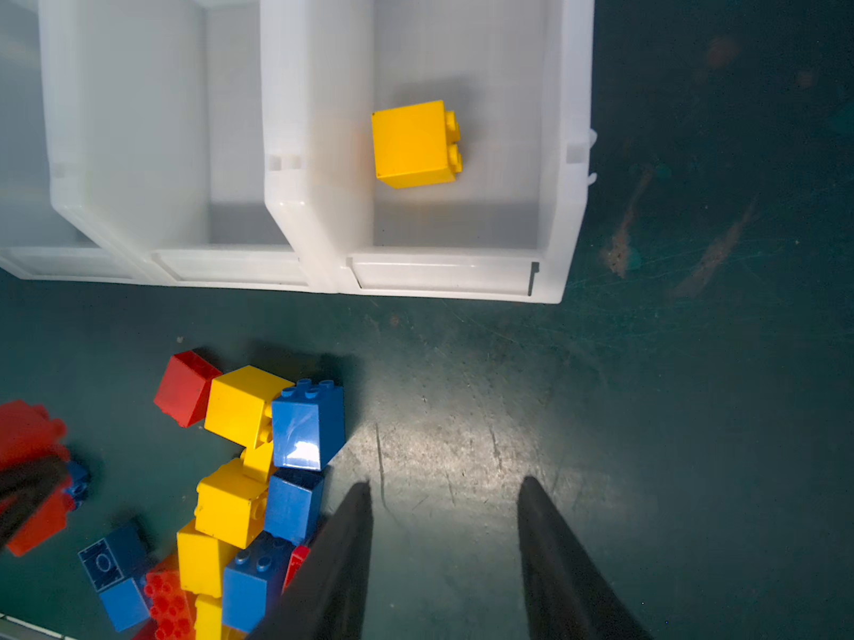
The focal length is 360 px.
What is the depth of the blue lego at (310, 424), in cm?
21.0
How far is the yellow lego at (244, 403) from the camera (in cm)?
23.1
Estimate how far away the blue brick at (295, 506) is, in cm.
23.8
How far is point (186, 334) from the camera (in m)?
0.262
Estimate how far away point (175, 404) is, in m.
0.250
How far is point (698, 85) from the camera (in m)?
0.187
